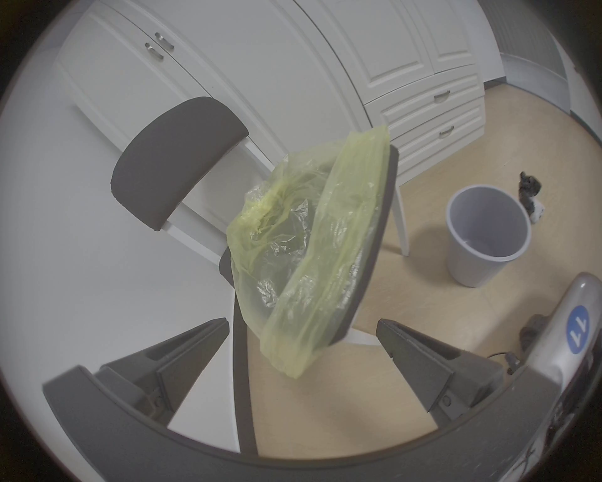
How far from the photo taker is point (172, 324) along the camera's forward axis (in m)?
0.498

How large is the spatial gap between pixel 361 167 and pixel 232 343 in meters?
0.867

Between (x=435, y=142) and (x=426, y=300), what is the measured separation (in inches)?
28.41

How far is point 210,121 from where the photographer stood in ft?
1.121

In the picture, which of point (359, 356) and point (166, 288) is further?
point (166, 288)

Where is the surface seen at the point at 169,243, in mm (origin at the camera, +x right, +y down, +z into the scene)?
(-646, 10, 665)

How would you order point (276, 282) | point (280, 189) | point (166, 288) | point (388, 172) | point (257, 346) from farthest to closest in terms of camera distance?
point (257, 346), point (166, 288), point (280, 189), point (388, 172), point (276, 282)

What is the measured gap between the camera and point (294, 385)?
19.89 inches

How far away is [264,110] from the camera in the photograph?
1.421 feet

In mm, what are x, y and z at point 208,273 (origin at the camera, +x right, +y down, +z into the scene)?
(-502, 171, 797)

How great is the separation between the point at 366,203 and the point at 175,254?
853 millimetres

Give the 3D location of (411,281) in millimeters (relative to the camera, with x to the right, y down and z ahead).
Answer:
(381, 139, 488)

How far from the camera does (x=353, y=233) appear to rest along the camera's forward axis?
170mm

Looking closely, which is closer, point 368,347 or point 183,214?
point 368,347

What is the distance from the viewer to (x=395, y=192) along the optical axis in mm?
343

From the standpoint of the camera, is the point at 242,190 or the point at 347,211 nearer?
the point at 347,211

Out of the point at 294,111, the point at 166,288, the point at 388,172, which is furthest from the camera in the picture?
the point at 166,288

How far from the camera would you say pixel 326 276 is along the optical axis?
15.7 cm

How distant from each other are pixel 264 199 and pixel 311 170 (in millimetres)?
132

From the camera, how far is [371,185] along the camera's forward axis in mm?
188

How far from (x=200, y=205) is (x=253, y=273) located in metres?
0.596

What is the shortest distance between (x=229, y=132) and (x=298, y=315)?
1.590 ft

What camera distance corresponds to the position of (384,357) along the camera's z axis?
1.340 ft
